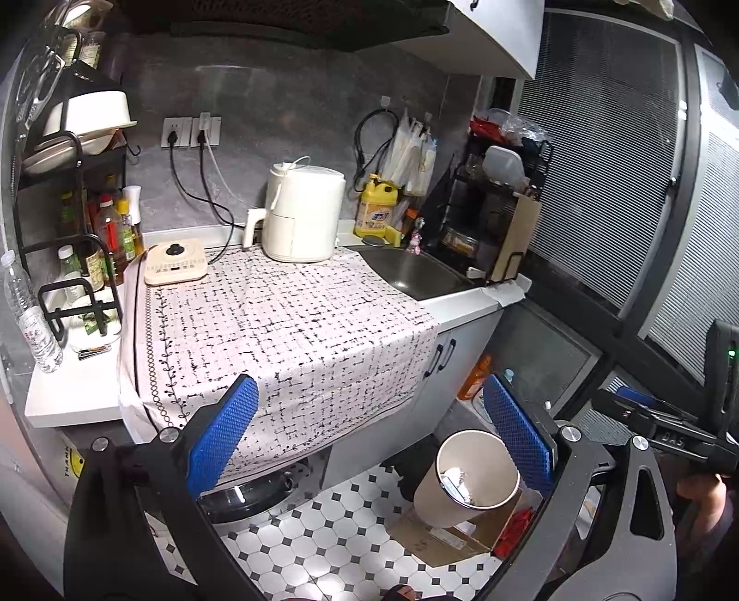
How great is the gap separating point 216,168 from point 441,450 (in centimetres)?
97.9

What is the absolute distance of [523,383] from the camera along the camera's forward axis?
1.049 meters

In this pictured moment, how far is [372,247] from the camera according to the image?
1.017 metres

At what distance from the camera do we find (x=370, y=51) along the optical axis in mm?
715

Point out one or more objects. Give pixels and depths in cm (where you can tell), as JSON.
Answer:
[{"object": "cardboard box", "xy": [448, 536]}, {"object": "patterned cloth", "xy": [287, 324], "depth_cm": 54.2}, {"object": "white air fryer", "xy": [303, 213], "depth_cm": 69.1}, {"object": "sink", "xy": [416, 273], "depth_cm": 106.6}, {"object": "flat beige appliance", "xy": [176, 261], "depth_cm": 59.2}, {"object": "beige trash bin", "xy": [467, 481], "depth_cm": 70.9}]

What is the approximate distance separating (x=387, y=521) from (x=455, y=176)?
1447mm

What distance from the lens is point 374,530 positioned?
898 millimetres

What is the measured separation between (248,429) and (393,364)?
338 mm

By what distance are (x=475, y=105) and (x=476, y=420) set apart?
4.337 feet

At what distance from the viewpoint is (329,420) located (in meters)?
0.582

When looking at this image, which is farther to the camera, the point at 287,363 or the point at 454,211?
the point at 454,211

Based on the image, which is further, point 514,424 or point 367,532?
point 367,532

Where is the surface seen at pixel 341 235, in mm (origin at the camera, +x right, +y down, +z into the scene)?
(-104, -227, 1052)

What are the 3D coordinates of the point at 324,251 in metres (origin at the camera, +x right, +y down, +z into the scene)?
(-0.124, -0.125, 0.792)

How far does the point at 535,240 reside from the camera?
962mm

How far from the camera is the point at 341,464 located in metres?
0.890

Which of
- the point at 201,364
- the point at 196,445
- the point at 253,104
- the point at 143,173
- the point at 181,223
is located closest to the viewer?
the point at 196,445

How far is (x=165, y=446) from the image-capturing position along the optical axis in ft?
0.200
